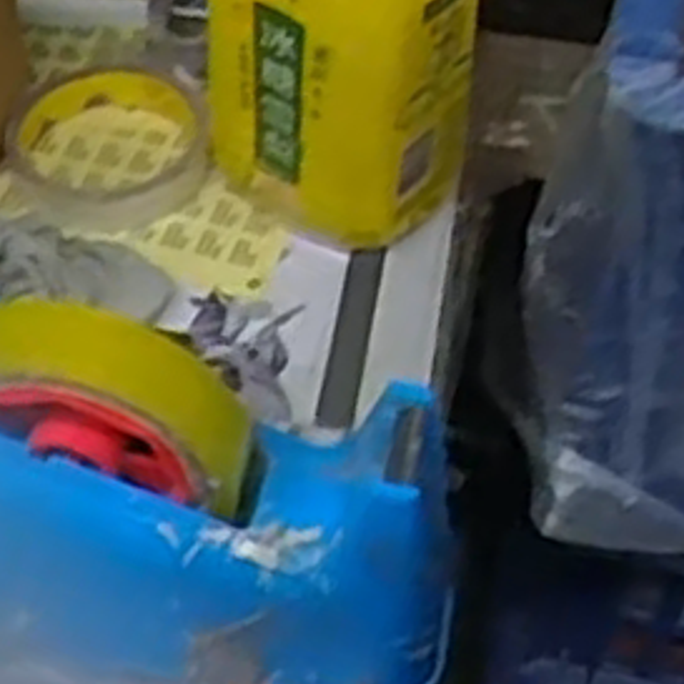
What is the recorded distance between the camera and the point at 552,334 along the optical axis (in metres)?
0.67

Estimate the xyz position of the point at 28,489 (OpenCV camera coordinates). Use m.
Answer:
(-0.092, 0.044, 0.453)

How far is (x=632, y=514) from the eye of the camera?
690 millimetres

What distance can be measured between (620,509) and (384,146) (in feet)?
0.65

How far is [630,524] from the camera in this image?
69.5 centimetres

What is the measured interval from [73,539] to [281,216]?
0.23 meters

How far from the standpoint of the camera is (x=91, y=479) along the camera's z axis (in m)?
0.46

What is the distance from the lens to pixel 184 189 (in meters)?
0.65

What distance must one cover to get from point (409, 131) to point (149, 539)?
0.702 feet

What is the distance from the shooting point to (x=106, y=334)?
45.1 centimetres

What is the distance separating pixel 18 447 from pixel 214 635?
84 millimetres

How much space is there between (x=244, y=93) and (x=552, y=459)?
0.21m

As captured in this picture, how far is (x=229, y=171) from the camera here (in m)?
0.66

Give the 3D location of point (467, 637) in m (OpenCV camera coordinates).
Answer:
(0.068, 0.162, 0.883)

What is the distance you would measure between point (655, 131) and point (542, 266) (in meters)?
0.11

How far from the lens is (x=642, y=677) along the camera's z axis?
0.90 m

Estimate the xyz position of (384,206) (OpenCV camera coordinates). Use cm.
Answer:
(1.7, -5.5, 62.4)

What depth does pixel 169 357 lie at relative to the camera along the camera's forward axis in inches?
17.93
